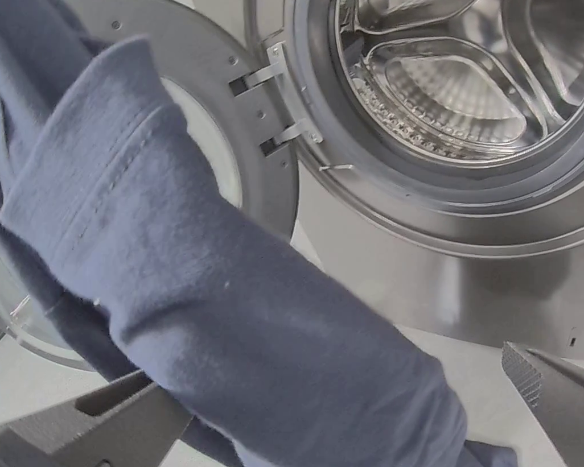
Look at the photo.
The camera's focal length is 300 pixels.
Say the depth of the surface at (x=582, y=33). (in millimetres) 236
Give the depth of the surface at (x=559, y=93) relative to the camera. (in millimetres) 323
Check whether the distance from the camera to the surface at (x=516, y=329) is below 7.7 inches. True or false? false
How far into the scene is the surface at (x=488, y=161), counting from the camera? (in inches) 11.7
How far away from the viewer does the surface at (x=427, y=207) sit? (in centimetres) 32.2
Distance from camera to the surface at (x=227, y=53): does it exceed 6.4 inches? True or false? true
